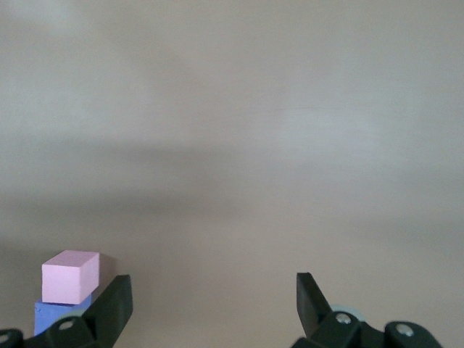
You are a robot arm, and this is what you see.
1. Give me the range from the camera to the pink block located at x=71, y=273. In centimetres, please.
Close to 43 centimetres.
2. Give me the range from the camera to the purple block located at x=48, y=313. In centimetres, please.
Close to 42 centimetres.
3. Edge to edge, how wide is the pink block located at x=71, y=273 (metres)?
That'd be about 0.09 metres.
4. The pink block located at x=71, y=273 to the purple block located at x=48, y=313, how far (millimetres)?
Roughly 67 millimetres.
